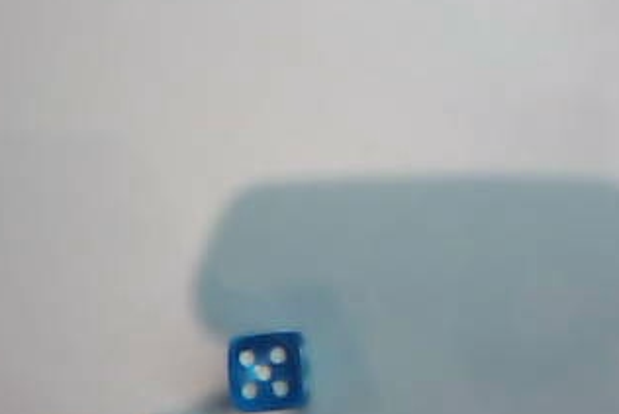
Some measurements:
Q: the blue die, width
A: The blue die: about 11 millimeters.
